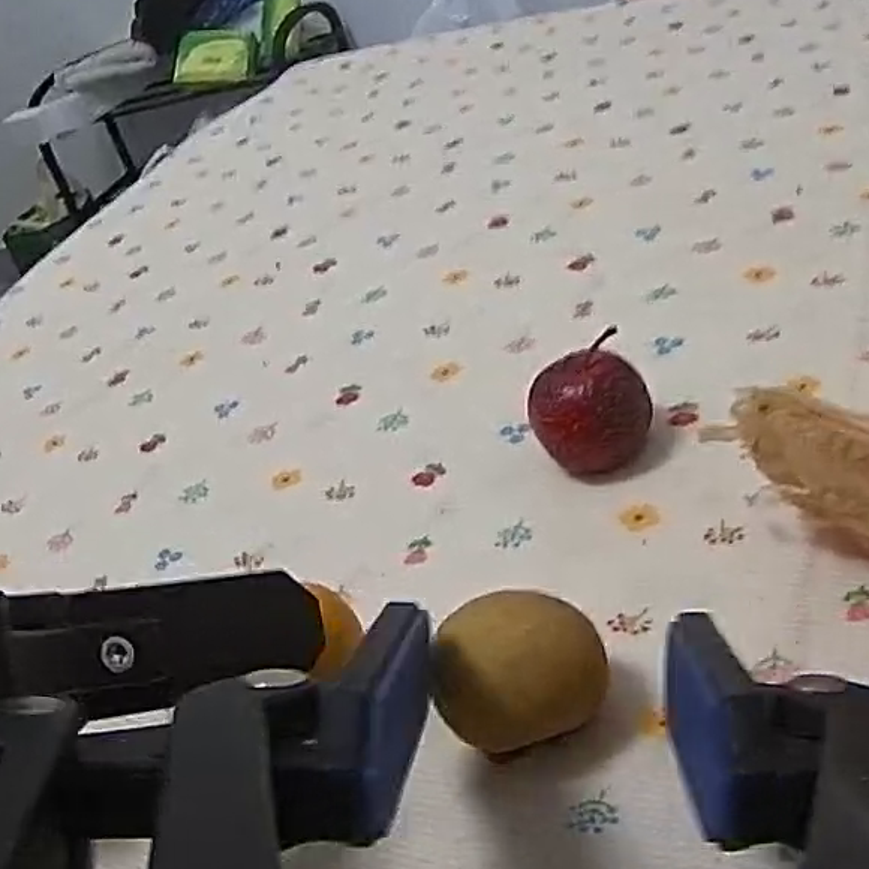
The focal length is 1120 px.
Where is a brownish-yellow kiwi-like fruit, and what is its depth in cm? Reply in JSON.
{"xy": [522, 662], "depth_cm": 15.4}
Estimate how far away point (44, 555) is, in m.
0.26
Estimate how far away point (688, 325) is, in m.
0.27
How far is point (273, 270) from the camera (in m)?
0.36
